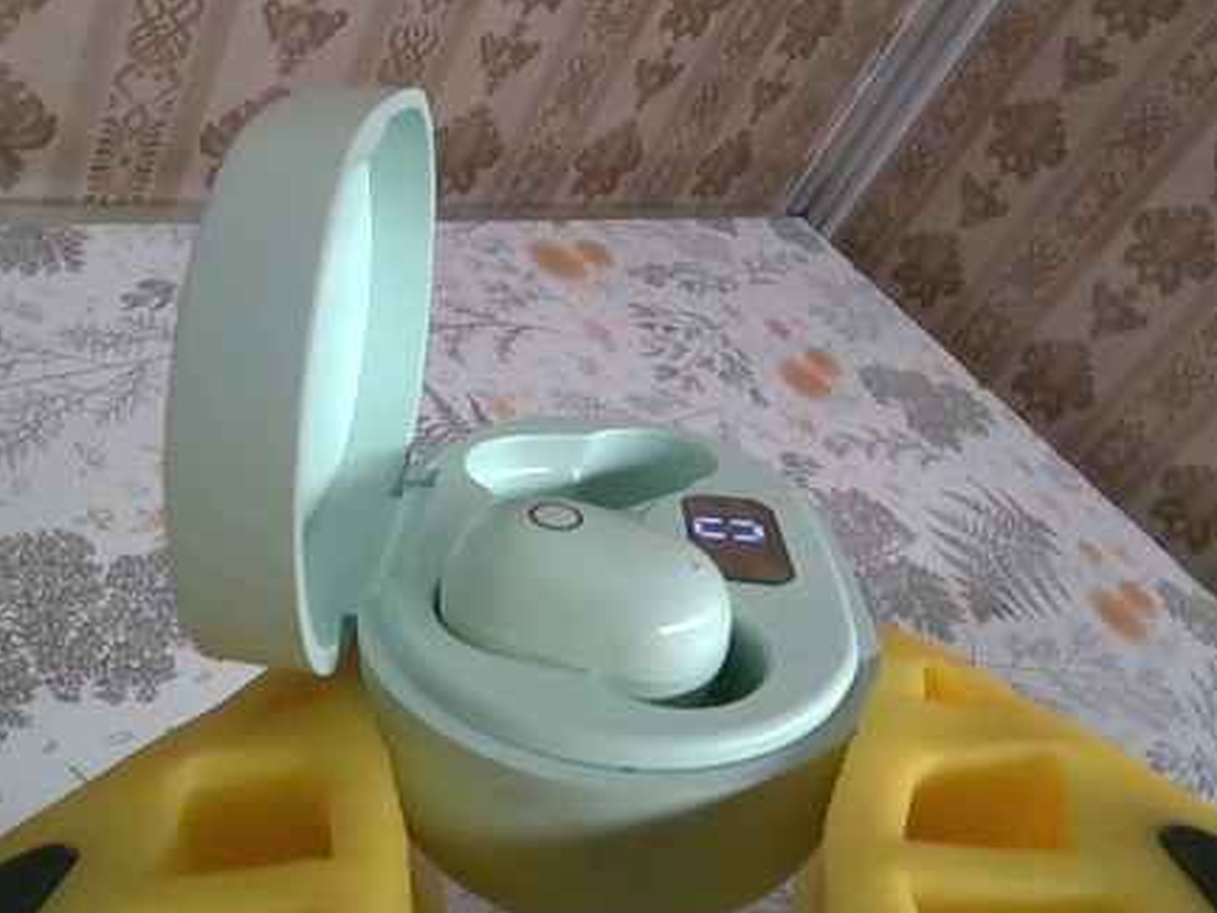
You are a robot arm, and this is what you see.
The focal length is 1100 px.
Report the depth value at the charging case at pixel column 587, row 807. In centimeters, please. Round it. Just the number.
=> 7
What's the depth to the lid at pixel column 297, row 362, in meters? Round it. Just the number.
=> 0.06
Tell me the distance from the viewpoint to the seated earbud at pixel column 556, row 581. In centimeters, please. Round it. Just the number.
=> 8
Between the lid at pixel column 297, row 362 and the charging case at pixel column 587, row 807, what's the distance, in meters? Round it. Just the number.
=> 0.03
